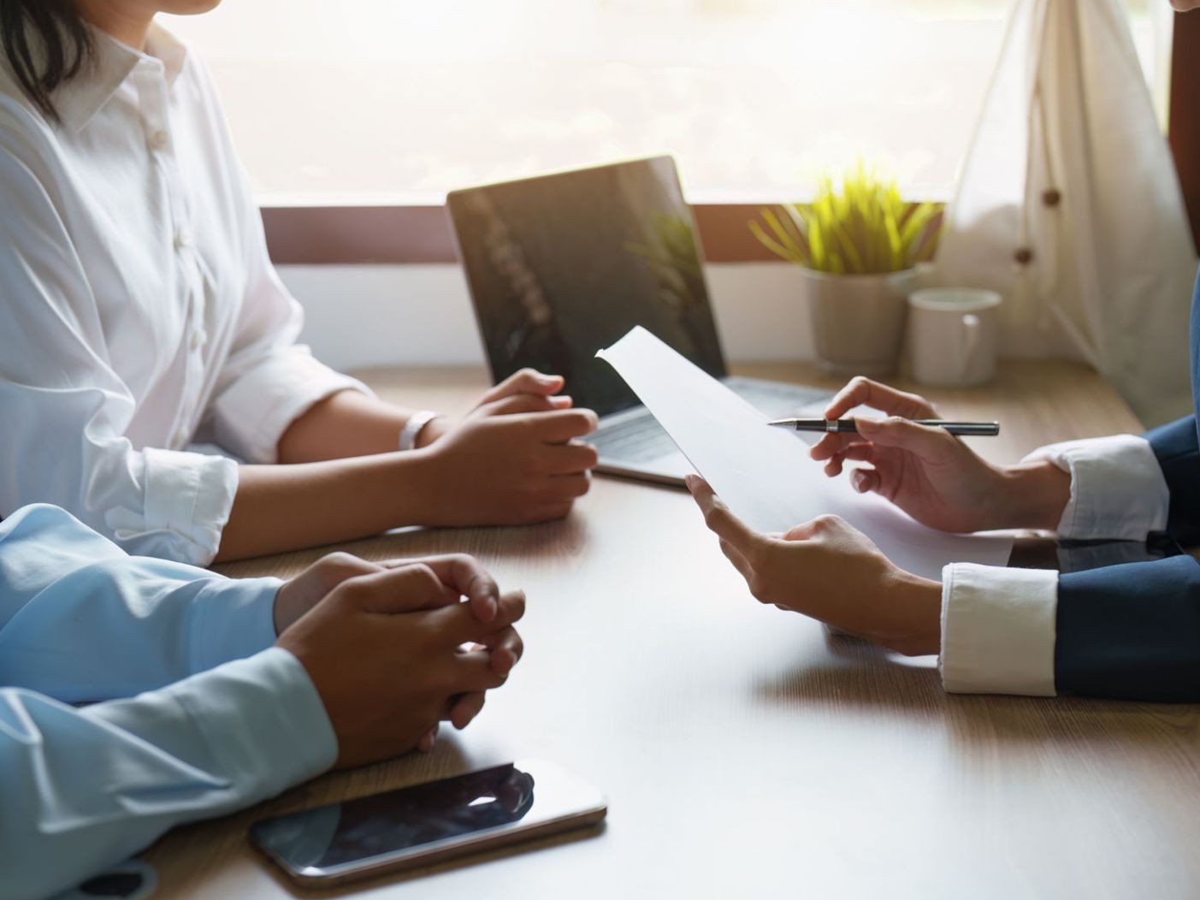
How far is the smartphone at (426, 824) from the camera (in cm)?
77.0
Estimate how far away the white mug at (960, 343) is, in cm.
176.2
